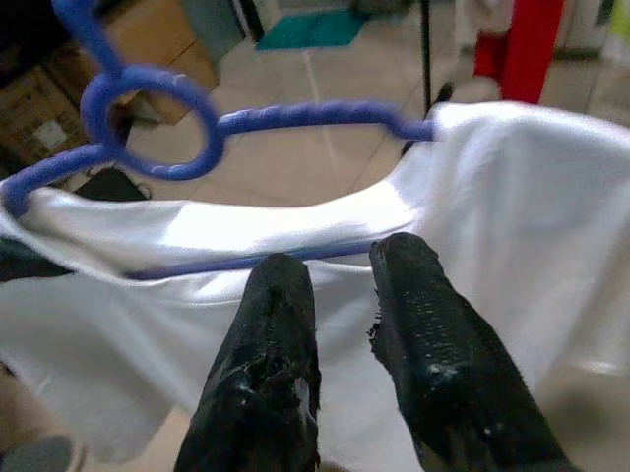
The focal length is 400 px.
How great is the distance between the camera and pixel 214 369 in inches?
2.53

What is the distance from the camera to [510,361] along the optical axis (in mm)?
62

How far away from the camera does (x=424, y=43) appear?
0.953 m

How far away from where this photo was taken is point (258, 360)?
61 mm

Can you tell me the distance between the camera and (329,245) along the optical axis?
16.1cm

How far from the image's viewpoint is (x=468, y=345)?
6.0cm

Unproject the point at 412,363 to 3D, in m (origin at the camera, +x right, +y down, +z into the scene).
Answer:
(0.015, 0.020, 0.060)

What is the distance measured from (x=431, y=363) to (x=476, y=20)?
1.034 meters

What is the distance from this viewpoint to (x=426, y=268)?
7.7 cm

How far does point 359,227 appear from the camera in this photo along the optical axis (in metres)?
0.165

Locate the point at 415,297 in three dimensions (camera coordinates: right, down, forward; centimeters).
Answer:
(1.7, 1.1, 6.9)

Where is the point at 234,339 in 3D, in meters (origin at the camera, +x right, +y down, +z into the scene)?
(-0.013, 0.018, 0.066)

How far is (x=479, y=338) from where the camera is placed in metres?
0.062

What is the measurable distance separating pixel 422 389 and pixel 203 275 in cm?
15.3

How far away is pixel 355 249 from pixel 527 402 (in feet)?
0.348
